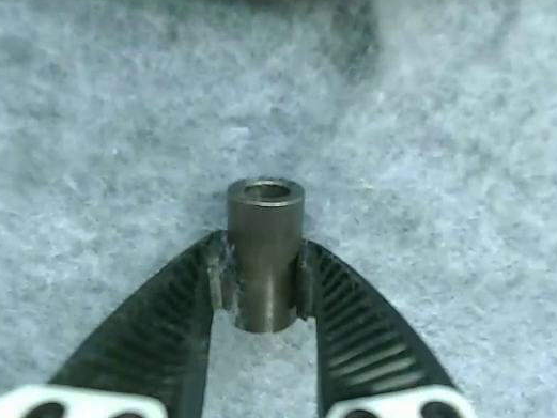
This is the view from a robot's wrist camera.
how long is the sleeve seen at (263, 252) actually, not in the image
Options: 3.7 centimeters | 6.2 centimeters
3.7 centimeters
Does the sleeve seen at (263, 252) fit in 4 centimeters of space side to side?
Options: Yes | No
Yes
